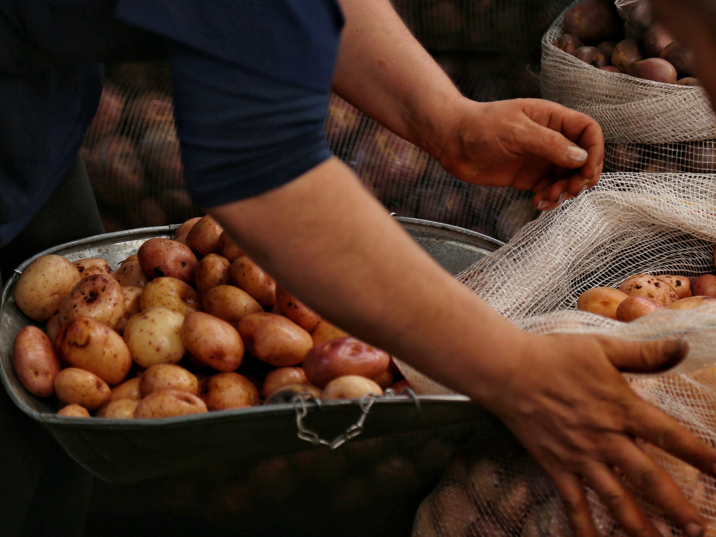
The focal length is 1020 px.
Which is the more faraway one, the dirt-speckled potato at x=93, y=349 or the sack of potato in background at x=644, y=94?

The sack of potato in background.

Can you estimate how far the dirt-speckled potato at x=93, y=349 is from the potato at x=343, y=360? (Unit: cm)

About 23.9 centimetres.

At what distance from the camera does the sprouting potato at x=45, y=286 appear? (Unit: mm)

About 992 millimetres.

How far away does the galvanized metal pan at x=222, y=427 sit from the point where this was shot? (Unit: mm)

About 789 millimetres.

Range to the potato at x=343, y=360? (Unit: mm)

About 892 millimetres.

